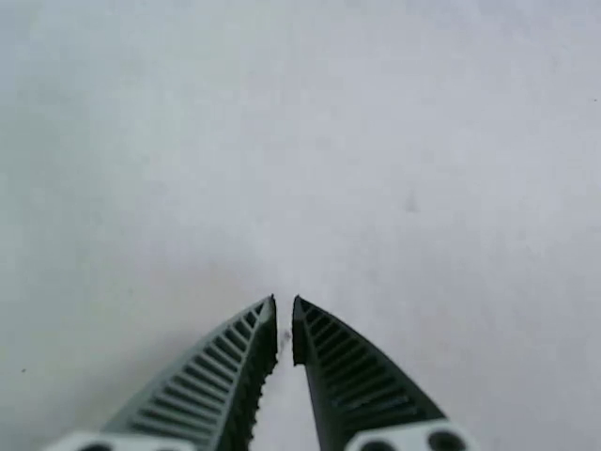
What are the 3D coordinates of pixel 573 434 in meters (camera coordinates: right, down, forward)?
(0.103, 0.078, 0.159)

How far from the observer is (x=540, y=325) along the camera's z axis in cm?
17.4

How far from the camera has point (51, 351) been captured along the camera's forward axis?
150 mm

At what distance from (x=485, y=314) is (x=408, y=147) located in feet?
0.263

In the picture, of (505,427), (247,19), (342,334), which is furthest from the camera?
(247,19)

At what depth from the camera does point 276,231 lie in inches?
6.99

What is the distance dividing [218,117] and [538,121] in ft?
0.520

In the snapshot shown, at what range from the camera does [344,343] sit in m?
0.101

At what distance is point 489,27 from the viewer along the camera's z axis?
234 millimetres

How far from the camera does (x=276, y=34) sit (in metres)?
0.214

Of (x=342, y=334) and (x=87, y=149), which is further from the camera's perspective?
(x=87, y=149)

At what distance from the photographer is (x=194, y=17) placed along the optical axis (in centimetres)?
21.1

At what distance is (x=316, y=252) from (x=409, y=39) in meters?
0.127

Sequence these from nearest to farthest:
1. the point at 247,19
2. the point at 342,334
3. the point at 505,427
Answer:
the point at 342,334 → the point at 505,427 → the point at 247,19

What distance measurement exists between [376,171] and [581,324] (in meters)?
0.107

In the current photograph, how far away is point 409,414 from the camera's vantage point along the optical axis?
0.080m

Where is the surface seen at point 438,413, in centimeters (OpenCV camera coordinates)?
(2.6, 3.6, 8.1)

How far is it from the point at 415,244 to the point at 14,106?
0.179 metres

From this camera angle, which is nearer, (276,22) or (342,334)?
(342,334)

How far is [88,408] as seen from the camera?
0.146 meters

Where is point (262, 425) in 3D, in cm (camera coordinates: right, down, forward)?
(-1.3, 6.9, 14.7)

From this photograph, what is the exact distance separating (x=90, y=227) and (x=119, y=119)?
52 millimetres

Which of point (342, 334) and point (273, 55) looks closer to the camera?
point (342, 334)
